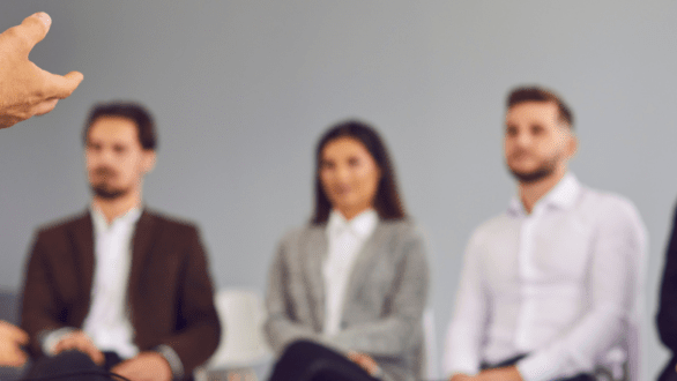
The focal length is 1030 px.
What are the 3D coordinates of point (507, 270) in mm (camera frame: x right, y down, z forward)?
(527, 249, 3259)

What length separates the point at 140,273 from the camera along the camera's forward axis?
3501 millimetres

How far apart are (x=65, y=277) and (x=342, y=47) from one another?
6.35ft

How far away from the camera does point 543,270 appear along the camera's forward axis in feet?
10.5

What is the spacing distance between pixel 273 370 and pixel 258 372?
2063 mm

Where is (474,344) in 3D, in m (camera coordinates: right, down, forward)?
(0.42, 0.48, 3.25)

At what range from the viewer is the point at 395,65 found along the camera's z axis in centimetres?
487

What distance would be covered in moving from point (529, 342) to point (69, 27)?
10.6 ft

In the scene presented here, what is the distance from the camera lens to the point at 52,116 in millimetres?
5333

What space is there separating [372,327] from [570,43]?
6.40 feet

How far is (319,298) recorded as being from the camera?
353cm

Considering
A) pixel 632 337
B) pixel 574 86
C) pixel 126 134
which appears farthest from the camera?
pixel 574 86

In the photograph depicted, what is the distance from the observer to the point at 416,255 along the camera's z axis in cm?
343

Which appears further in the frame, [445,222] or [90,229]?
[445,222]

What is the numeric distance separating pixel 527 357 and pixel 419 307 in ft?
1.54

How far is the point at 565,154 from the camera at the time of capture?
3.34 m

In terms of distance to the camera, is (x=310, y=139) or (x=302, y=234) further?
(x=310, y=139)

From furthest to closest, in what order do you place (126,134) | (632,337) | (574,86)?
(574,86) > (126,134) > (632,337)

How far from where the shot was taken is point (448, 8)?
480 cm

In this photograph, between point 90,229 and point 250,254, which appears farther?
point 250,254

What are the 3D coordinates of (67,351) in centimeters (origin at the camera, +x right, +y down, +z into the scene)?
(-80, 47, 304)

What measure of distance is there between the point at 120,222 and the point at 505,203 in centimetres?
187

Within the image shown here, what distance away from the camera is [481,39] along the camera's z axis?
4.75 m
